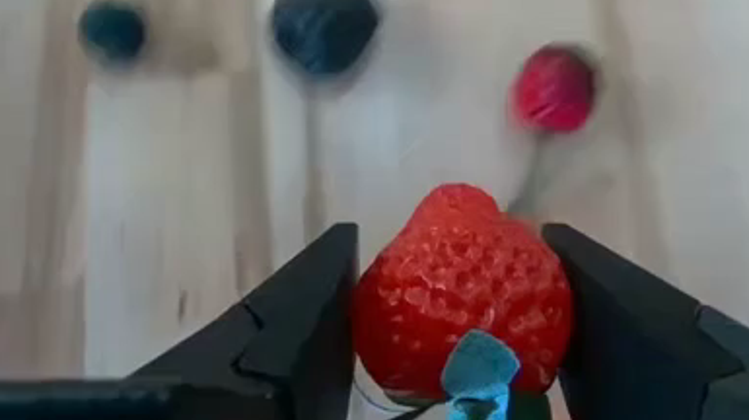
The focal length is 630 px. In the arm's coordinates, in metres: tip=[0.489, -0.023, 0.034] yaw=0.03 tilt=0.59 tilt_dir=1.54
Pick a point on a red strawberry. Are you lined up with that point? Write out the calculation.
Red strawberry: at (465, 275)
Where the gripper would land: (461, 257)
Offset right in the picture ~ -0.002 m
Offset up in the picture ~ -0.004 m
Picture right, in the arm's axes = (cos(yaw), sin(yaw)) = (cos(0.03), sin(0.03)) = (1.000, 0.030)
Picture up, in the arm's axes = (-sin(yaw), cos(yaw)) = (-0.030, 1.000)
Move = offset right * picture right + offset up * picture up = -0.002 * (1.000, 0.030) + (-0.004) * (-0.030, 1.000) = (-0.002, -0.004) m
Target = tip + move = (0.489, -0.023) + (-0.002, -0.004) = (0.487, -0.027) m
Distance to move = sqrt((-0.002)**2 + (-0.004)**2) = 0.004 m
Lined up (within 0.02 m)? 0.004 < 0.02, so yes
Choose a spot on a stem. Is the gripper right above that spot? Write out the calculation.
Stem: at (479, 407)
Where the gripper would land: (461, 257)
Offset right in the picture ~ -0.001 m
Offset up in the picture ~ -0.021 m
Picture right, in the arm's axes = (cos(yaw), sin(yaw)) = (cos(0.03), sin(0.03)) = (1.000, 0.030)
Picture up, in the arm's axes = (-sin(yaw), cos(yaw)) = (-0.030, 1.000)
Move = offset right * picture right + offset up * picture up = -0.001 * (1.000, 0.030) + (-0.021) * (-0.030, 1.000) = (0.000, -0.021) m
Target = tip + move = (0.489, -0.023) + (0.000, -0.021) = (0.489, -0.044) m
Distance to move = sqrt(0.000**2 + (-0.021)**2) = 0.021 m
Lined up (within 0.02 m)? 0.021 >= 0.02, so no
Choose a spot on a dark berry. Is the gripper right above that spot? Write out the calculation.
Dark berry: at (323, 18)
Where the gripper would land: (461, 257)
Offset right in the picture ~ -0.026 m
Offset up in the picture ~ 0.054 m
Picture right, in the arm's axes = (cos(yaw), sin(yaw)) = (cos(0.03), sin(0.03)) = (1.000, 0.030)
Picture up, in the arm's axes = (-sin(yaw), cos(yaw)) = (-0.030, 1.000)
Move = offset right * picture right + offset up * picture up = -0.026 * (1.000, 0.030) + 0.054 * (-0.030, 1.000) = (-0.028, 0.053) m
Target = tip + move = (0.489, -0.023) + (-0.028, 0.053) = (0.461, 0.030) m
Distance to move = sqrt((-0.028)**2 + 0.053**2) = 0.060 m
Lined up (within 0.02 m)? 0.060 >= 0.02, so no
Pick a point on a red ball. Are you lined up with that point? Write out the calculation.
Red ball: at (557, 82)
Where the gripper would land: (461, 257)
Offset right in the picture ~ 0.026 m
Offset up in the picture ~ 0.040 m
Picture right, in the arm's axes = (cos(yaw), sin(yaw)) = (cos(0.03), sin(0.03)) = (1.000, 0.030)
Picture up, in the arm's axes = (-sin(yaw), cos(yaw)) = (-0.030, 1.000)
Move = offset right * picture right + offset up * picture up = 0.026 * (1.000, 0.030) + 0.040 * (-0.030, 1.000) = (0.025, 0.041) m
Target = tip + move = (0.489, -0.023) + (0.025, 0.041) = (0.514, 0.018) m
Distance to move = sqrt(0.025**2 + 0.041**2) = 0.048 m
Lined up (within 0.02 m)? 0.048 >= 0.02, so no
